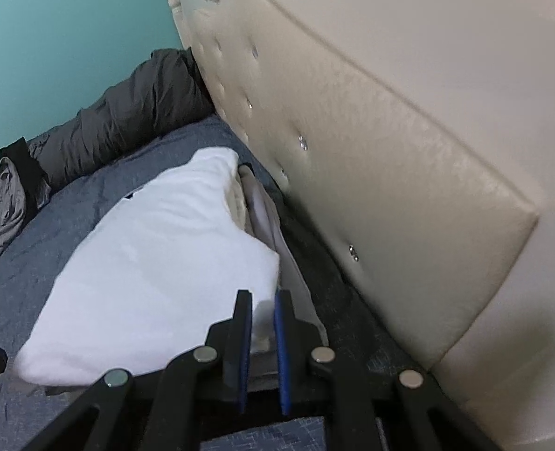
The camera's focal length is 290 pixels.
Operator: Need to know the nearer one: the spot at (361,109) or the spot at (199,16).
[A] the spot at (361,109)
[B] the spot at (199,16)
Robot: A
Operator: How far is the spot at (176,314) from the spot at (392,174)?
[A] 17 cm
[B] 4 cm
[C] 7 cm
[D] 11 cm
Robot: A
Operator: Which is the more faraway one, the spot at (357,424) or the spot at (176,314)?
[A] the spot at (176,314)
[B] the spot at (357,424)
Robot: A
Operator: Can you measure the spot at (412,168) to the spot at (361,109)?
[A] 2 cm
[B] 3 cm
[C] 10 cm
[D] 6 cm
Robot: D
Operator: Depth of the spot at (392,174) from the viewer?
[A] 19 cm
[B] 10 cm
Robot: A
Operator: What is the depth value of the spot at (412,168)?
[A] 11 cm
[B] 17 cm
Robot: B
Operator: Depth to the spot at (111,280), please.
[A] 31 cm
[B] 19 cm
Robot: B
